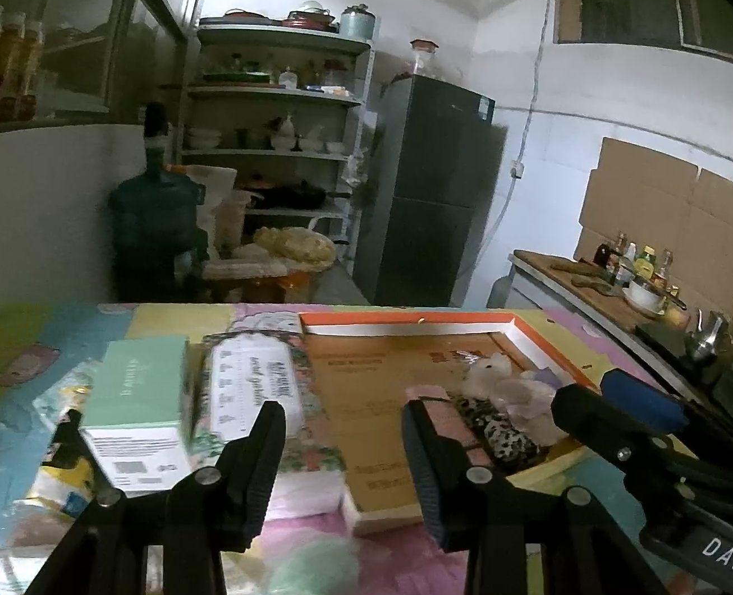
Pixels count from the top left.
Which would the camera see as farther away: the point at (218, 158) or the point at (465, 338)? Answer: The point at (218, 158)
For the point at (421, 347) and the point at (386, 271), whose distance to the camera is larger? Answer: The point at (386, 271)
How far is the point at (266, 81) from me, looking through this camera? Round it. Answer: 153 cm
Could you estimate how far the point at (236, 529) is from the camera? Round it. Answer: 6 cm
